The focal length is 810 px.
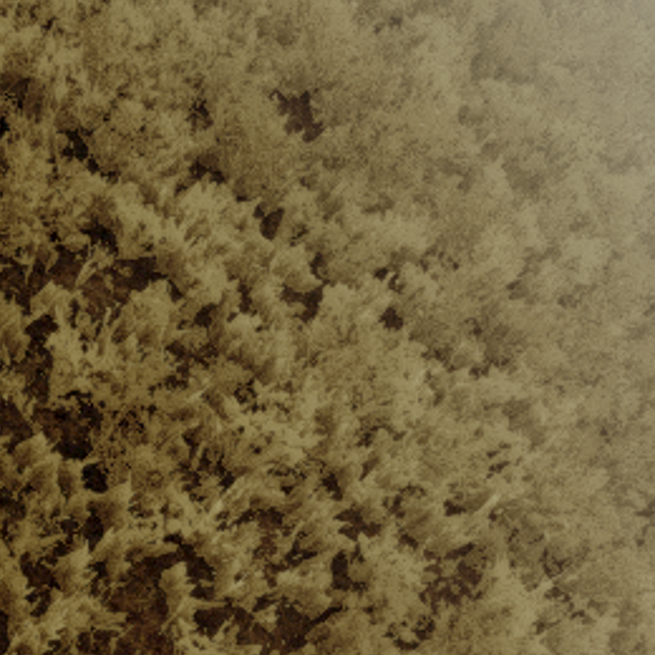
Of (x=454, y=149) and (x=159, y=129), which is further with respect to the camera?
(x=454, y=149)

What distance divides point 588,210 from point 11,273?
6.53m

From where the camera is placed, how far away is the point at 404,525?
18.5 ft

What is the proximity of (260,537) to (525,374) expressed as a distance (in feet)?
10.0

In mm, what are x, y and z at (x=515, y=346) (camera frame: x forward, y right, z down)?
(7357, 1522, 245)

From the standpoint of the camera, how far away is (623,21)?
11.8 metres

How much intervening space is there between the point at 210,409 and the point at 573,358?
13.4 ft

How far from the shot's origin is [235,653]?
4.16 metres

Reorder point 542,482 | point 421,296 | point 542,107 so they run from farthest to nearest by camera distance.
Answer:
point 542,107 > point 421,296 > point 542,482

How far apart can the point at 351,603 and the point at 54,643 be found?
1658 millimetres

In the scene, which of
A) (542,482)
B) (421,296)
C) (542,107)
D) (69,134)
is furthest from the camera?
(542,107)

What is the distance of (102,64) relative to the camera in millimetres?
5954

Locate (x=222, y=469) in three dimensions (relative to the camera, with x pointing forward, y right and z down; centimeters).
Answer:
(504, -67, 91)

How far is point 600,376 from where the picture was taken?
8182 mm

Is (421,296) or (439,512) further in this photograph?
(421,296)

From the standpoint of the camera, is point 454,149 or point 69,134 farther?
point 454,149

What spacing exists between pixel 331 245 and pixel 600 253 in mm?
3233

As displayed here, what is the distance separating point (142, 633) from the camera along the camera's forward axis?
405cm

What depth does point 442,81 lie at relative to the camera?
8.16 meters

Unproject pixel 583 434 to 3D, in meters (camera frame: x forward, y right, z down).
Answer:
(6.87, 1.99, 0.93)

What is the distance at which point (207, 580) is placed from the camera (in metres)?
4.50

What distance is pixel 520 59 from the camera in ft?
33.1

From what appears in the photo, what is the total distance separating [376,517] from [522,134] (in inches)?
188
